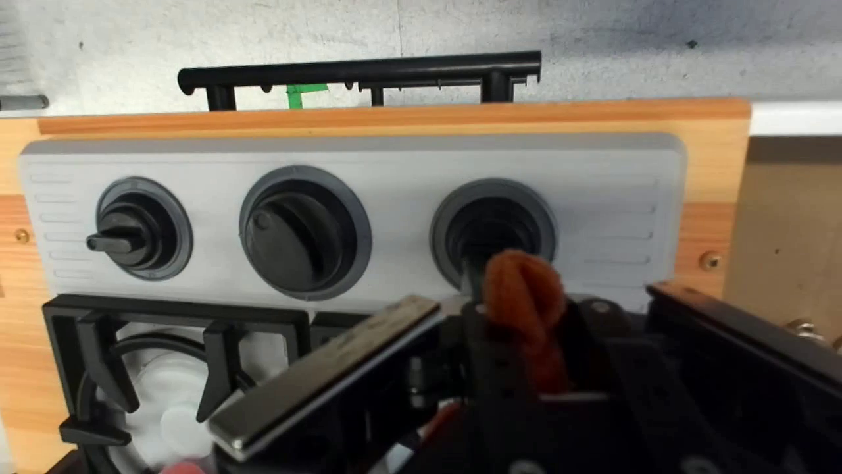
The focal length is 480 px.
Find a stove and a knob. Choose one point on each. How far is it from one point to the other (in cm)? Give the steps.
Stove: at (394, 217), depth ≈ 19.2 cm
Knob: at (496, 217), depth ≈ 17.7 cm
Difference across the image ≈ 3.8 cm
Depth difference = 19.2 - 17.7 = 1.5 cm
Distance = √(difference across the image² + depth difference²) = √(3.8² + 1.5²) = 4.1 cm
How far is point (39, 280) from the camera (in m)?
0.267
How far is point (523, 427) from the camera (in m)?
0.077
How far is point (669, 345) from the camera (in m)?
0.111
